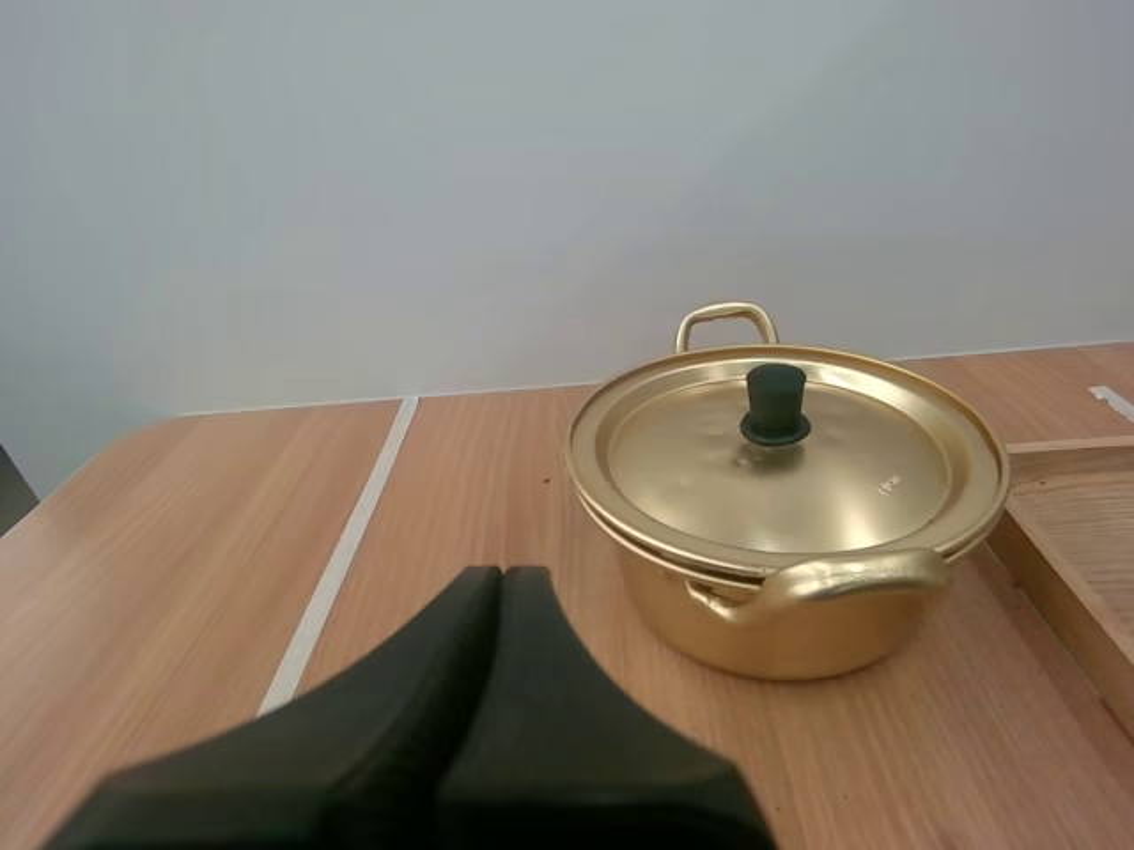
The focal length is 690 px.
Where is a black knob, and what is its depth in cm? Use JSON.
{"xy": [773, 420], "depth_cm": 27.0}
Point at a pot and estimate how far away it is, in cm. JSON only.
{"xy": [789, 494], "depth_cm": 24.8}
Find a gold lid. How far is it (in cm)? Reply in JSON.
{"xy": [888, 464], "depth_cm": 26.0}
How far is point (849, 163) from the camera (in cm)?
42.1
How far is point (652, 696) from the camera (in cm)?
26.7
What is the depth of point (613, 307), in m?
0.473
